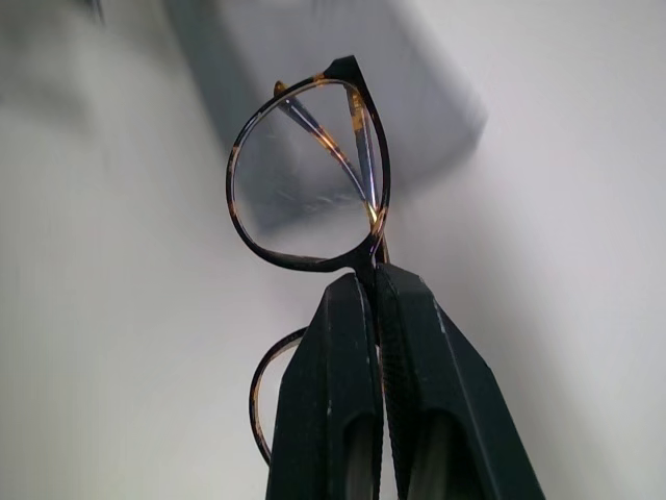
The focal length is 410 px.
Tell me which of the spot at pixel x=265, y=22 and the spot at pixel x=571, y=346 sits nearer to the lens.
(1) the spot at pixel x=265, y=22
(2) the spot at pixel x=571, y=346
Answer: 2
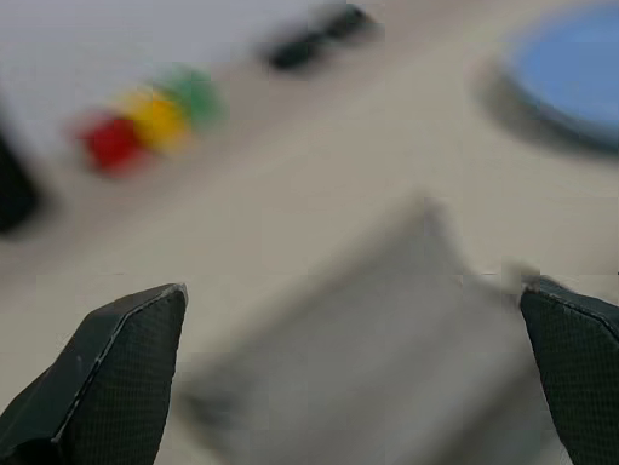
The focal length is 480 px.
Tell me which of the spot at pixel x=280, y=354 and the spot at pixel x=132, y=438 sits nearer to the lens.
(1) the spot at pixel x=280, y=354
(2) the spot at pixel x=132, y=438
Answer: 2
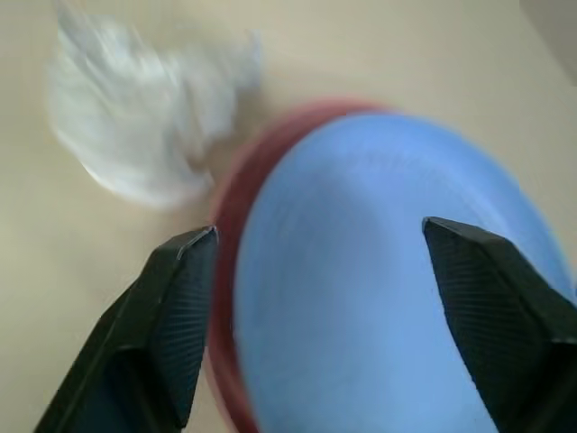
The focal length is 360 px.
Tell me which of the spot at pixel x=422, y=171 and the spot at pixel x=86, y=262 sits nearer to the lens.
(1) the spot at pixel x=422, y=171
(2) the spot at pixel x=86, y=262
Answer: 2
